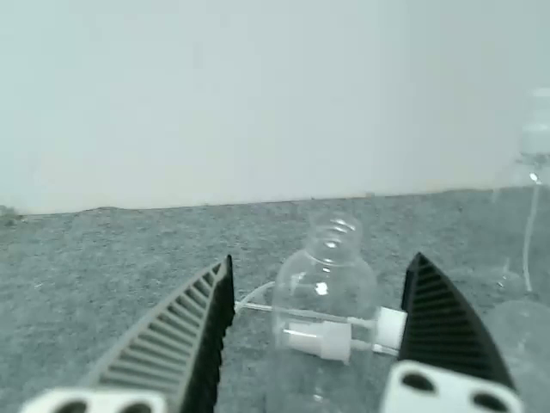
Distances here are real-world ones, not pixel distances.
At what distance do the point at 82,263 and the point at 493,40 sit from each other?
0.533 m

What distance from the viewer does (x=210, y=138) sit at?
0.486 meters

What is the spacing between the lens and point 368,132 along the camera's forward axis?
19.54 inches

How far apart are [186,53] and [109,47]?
80mm

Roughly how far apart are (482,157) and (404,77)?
0.529ft

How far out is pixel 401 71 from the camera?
1.509 feet

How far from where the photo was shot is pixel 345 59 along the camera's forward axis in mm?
448

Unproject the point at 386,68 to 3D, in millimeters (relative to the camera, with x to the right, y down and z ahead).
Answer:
(139, -157, 456)

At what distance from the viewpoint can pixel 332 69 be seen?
45.3 cm

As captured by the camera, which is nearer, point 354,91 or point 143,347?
point 143,347

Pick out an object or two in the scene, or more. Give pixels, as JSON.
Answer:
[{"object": "uncapped upright bottle", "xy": [331, 277]}]

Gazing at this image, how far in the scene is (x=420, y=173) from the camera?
524 millimetres

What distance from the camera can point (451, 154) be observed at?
1.684 ft

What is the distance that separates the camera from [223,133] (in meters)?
0.485

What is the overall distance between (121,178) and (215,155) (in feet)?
0.400

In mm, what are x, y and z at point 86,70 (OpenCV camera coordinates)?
(-196, -143, 424)

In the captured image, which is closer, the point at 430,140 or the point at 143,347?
the point at 143,347
